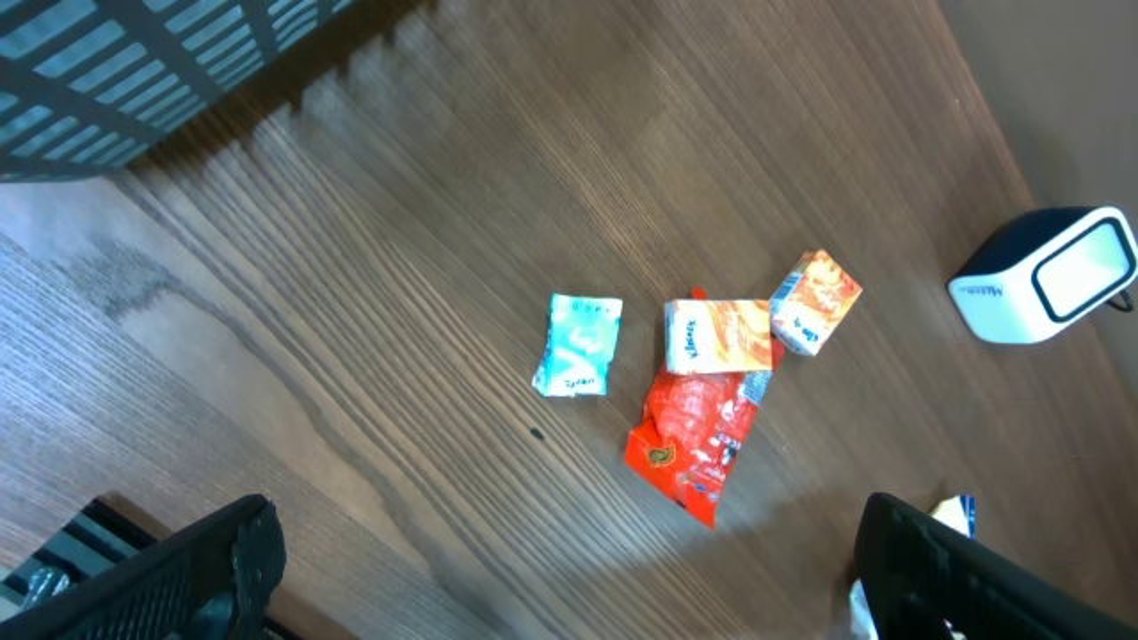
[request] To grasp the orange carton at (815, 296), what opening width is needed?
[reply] approximately 3.0 in
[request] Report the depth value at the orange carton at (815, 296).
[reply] approximately 18.4 in
